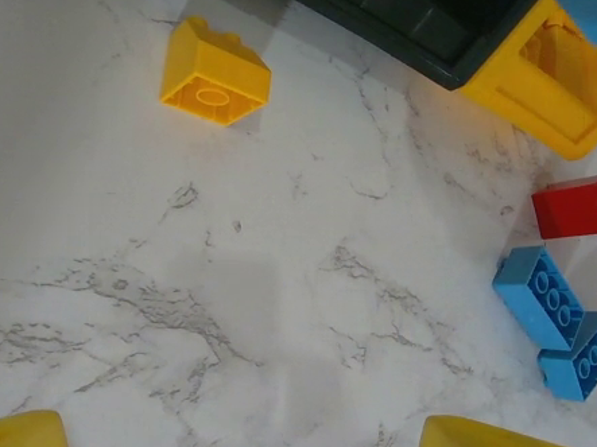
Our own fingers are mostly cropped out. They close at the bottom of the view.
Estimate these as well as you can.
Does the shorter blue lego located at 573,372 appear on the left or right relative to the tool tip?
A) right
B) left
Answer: A
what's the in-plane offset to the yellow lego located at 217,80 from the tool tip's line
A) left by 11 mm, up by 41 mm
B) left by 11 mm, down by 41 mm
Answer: A
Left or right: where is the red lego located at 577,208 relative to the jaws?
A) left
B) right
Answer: B
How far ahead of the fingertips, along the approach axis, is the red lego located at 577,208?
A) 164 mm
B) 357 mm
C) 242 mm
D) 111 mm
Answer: C
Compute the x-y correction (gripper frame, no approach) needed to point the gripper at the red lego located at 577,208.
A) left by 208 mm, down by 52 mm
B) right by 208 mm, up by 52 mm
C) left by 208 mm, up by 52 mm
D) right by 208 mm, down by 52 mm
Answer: D
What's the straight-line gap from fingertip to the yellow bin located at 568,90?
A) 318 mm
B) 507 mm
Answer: A
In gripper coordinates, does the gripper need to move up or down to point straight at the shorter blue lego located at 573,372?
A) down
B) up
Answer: A
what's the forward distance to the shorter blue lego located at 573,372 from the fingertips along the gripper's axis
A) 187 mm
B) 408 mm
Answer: A
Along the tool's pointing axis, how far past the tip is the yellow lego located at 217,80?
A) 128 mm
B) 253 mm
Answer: A
